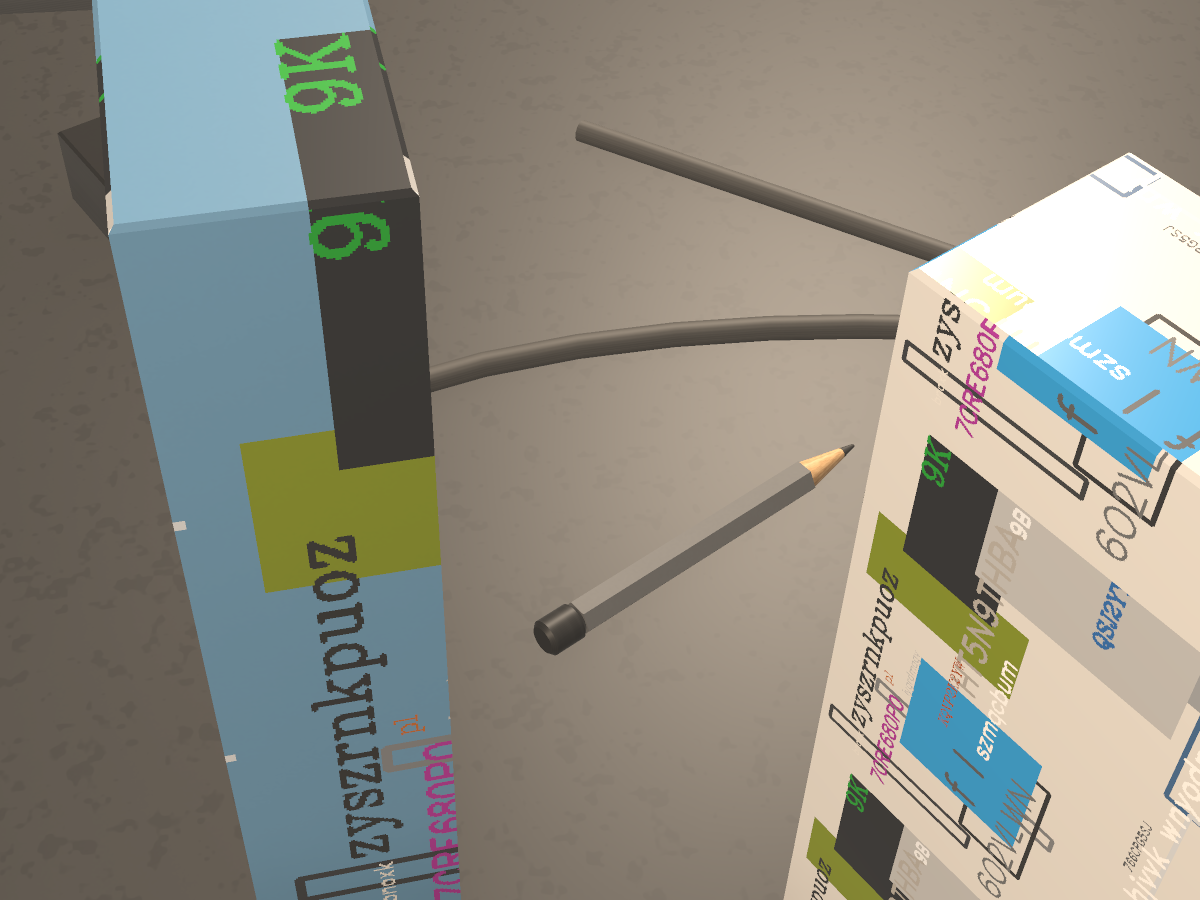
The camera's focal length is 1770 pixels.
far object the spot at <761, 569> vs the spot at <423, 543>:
the spot at <761, 569>
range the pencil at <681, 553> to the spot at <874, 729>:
12.2 centimetres
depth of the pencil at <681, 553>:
39.3 centimetres
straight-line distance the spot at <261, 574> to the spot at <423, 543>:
2.4 centimetres
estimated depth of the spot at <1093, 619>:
22.1 centimetres
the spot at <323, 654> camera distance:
27.5 centimetres
